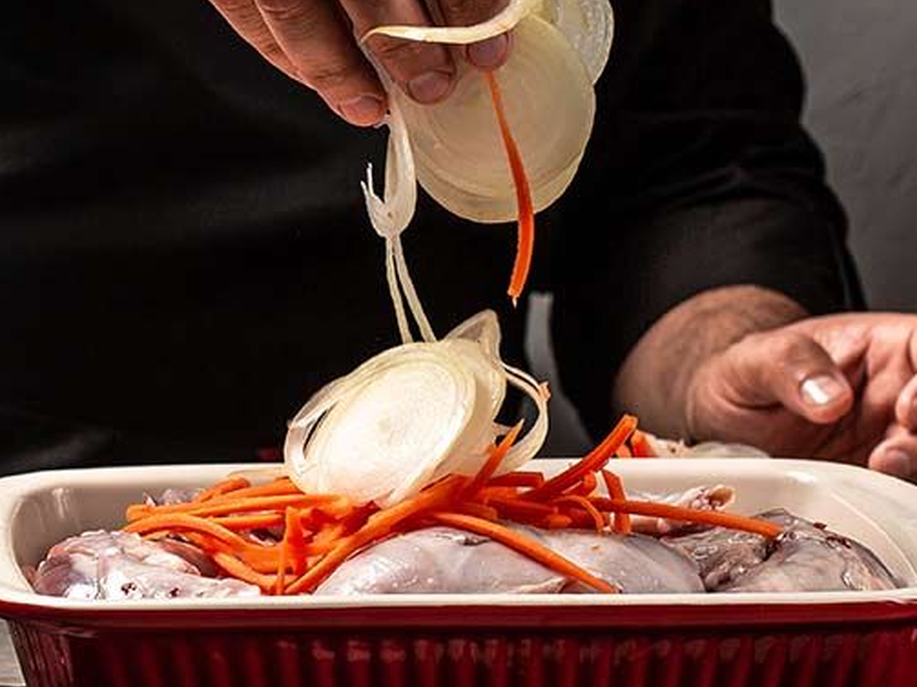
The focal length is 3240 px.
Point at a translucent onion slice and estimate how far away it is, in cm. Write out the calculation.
Position in the image: (411, 418)
Endpoints: (287, 465), (527, 376)
Apparent size = sqrt((527 - 287)**2 + (465 - 376)**2) = 256 px
Actual size ~ 7.3 cm
Depth = focal length * actual size / apparent size = 3240 * 7.3 / 256 = 92.4 cm
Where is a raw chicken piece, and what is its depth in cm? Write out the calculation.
Position in the image: (440, 567)
Endpoints: (334, 571), (562, 576)
Apparent size = sqrt((562 - 334)**2 + (576 - 571)**2) = 228 px
Actual size ~ 6.1 cm
Depth = focal length * actual size / apparent size = 3240 * 6.1 / 228 = 86.7 cm
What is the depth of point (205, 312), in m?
1.335
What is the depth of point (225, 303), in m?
1.335
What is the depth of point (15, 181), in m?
1.308
